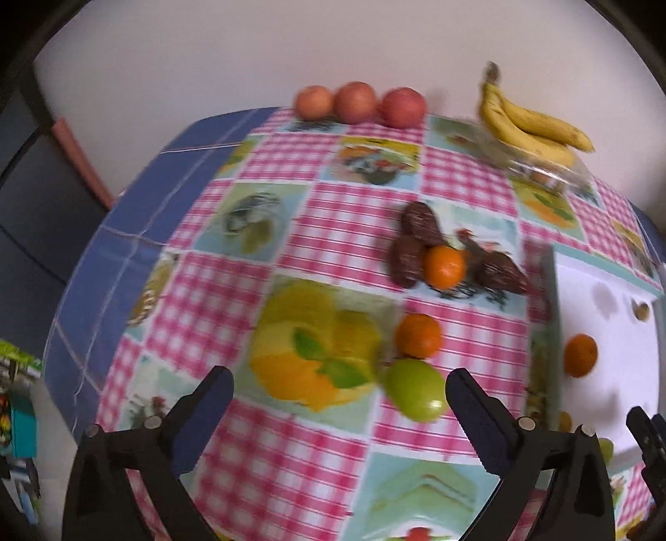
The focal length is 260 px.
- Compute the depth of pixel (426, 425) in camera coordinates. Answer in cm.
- 16.5 cm
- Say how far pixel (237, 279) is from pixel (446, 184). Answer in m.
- 0.256 m
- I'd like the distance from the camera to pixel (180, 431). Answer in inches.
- 2.4 in
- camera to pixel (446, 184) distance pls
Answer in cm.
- 26.4 cm
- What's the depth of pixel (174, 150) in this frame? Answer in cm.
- 41.9 cm
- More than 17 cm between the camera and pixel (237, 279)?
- yes
